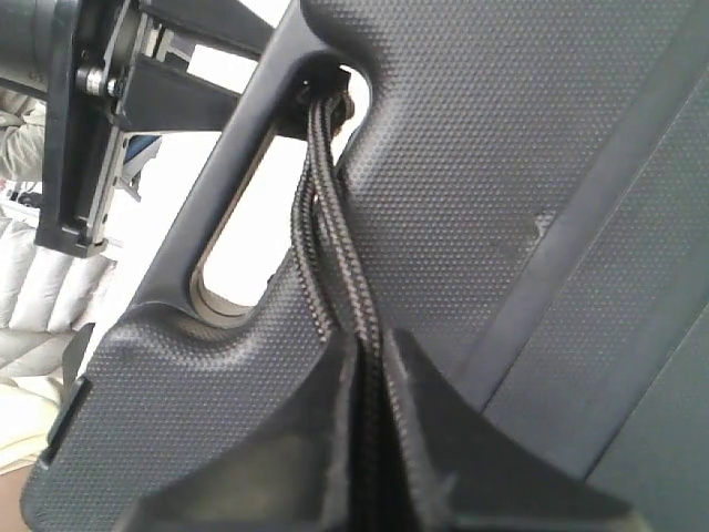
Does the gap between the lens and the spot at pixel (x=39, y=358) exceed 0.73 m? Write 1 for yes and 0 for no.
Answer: 1
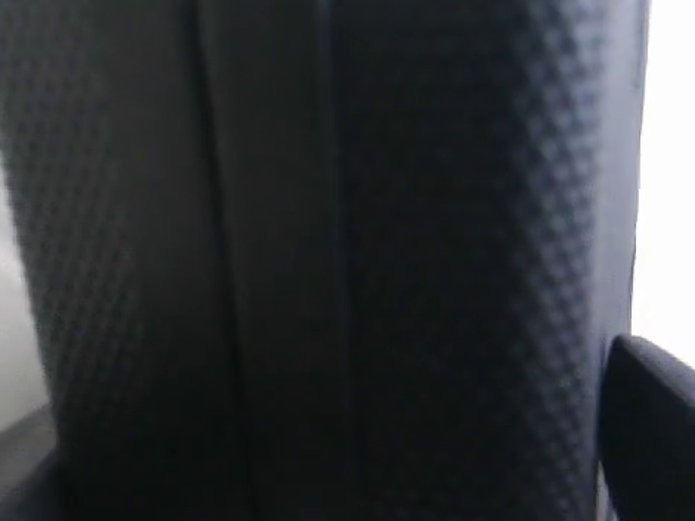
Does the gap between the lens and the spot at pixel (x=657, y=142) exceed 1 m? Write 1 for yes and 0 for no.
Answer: 0
